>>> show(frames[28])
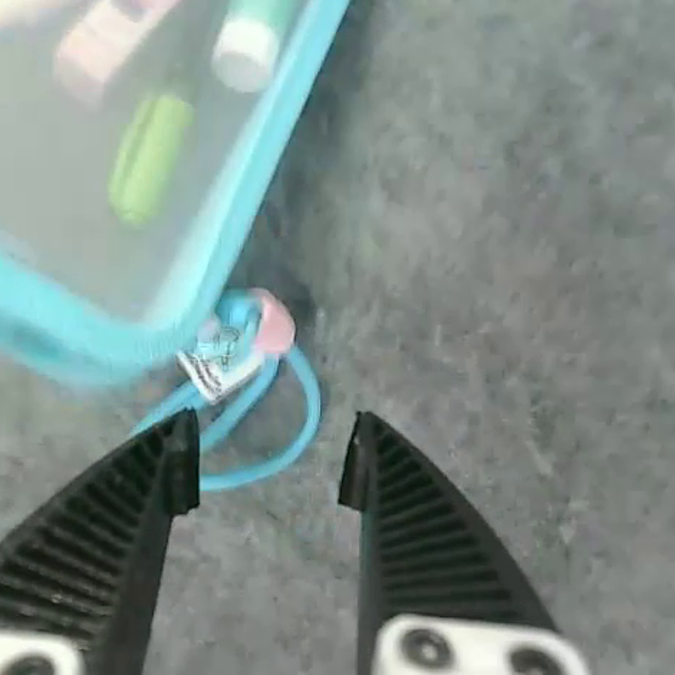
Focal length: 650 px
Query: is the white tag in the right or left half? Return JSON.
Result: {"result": "left"}
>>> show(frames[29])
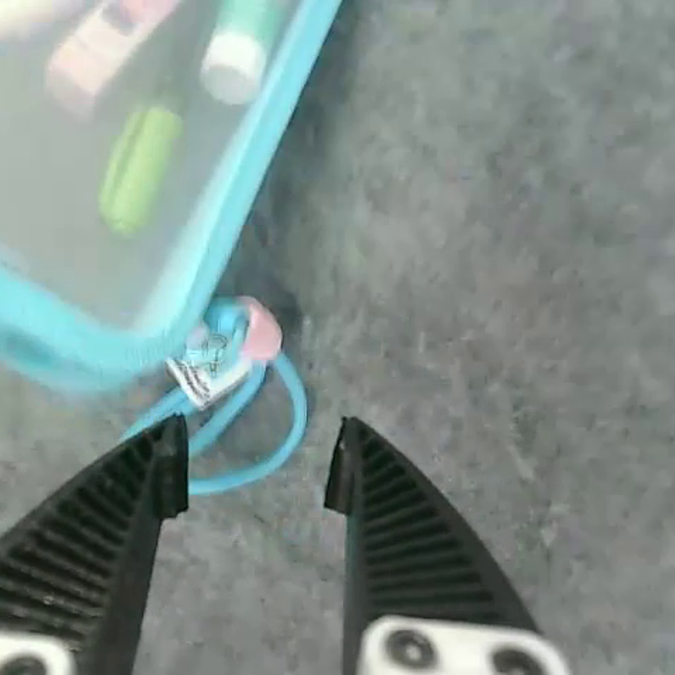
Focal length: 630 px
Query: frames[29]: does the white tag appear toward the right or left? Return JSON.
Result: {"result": "left"}
